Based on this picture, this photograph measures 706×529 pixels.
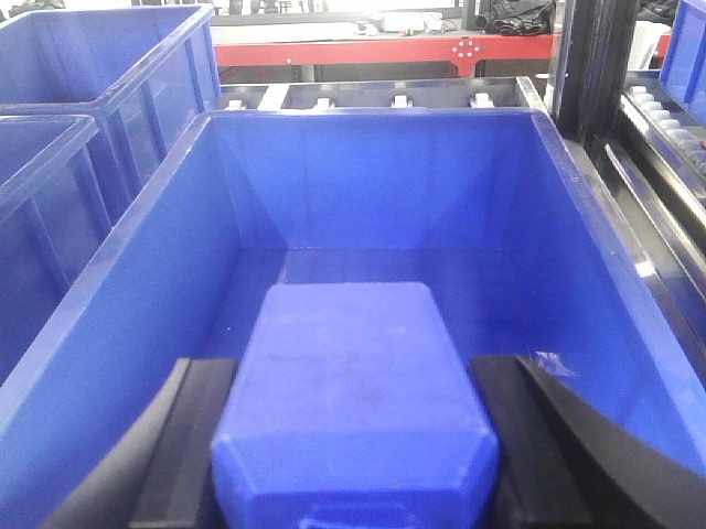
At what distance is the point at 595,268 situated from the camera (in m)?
0.37

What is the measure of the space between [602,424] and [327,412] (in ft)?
0.14

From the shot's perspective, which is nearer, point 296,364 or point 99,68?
point 296,364

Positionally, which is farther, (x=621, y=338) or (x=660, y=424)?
(x=621, y=338)

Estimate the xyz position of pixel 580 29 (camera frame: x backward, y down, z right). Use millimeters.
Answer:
(-813, -321, 337)

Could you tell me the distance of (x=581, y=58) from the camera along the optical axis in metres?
0.83

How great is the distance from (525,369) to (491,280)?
0.51 meters

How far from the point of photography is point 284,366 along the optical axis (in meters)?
0.09

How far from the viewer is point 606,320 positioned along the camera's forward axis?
0.35m

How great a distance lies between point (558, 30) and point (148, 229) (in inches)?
28.42

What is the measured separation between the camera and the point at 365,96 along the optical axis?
105.1 cm

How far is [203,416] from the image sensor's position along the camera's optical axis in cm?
8.9

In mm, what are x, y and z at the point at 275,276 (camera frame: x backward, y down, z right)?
(-612, 33, -86)

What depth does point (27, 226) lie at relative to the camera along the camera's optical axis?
0.47m

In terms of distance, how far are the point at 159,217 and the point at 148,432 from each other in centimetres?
37.6

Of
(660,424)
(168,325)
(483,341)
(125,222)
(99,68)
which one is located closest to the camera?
(660,424)

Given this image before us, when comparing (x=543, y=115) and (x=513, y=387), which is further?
(x=543, y=115)

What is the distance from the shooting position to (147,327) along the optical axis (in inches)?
16.27

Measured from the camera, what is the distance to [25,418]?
0.28m

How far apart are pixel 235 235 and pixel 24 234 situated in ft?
0.71

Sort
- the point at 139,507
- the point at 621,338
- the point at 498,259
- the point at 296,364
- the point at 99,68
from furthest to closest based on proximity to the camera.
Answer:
the point at 99,68 → the point at 498,259 → the point at 621,338 → the point at 296,364 → the point at 139,507

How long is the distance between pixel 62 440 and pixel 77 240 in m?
0.29

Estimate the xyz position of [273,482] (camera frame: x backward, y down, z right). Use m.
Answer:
(-0.073, 0.031, -0.010)
